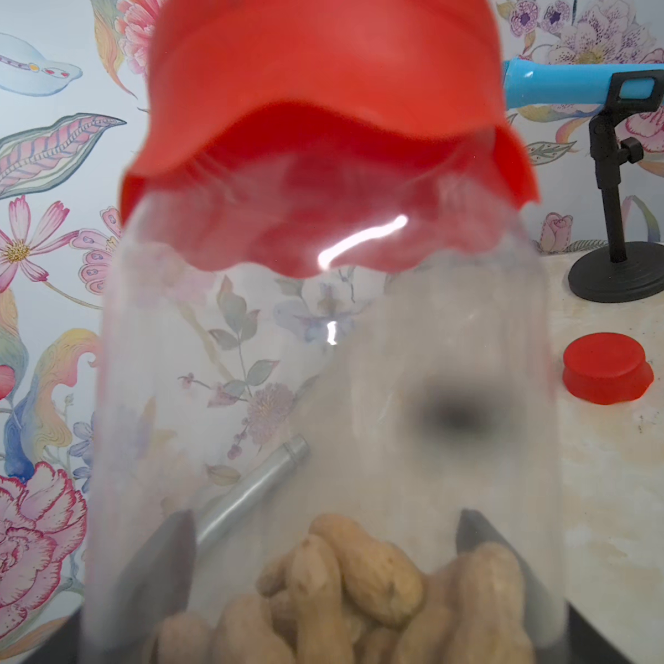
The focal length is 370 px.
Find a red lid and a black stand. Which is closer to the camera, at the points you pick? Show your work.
Red lid: at (607, 374), depth: about 34.7 cm
Black stand: at (626, 273), depth: about 45.8 cm
Depths: 34.7 < 45.8
Answer: red lid
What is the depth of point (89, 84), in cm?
40.2
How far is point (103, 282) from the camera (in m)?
0.407
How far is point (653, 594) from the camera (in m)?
0.240
